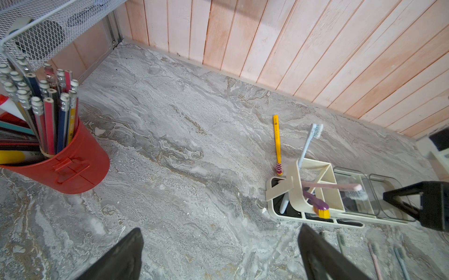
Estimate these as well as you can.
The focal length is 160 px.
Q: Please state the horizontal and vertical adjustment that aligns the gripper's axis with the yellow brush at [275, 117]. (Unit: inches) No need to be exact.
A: In the tool frame, pointing the fingers straight at the yellow brush at [275, 117] calls for a shift of 6 inches to the right and 2 inches down.
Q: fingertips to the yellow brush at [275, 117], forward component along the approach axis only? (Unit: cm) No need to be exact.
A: Along where the gripper points, the separation between its tips and the yellow brush at [275, 117] is 38 centimeters.
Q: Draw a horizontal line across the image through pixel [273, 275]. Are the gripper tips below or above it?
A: The gripper tips appear above pixel [273, 275] in the image.
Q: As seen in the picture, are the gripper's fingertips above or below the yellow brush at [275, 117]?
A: In the picture, the gripper's fingertips are below the yellow brush at [275, 117].
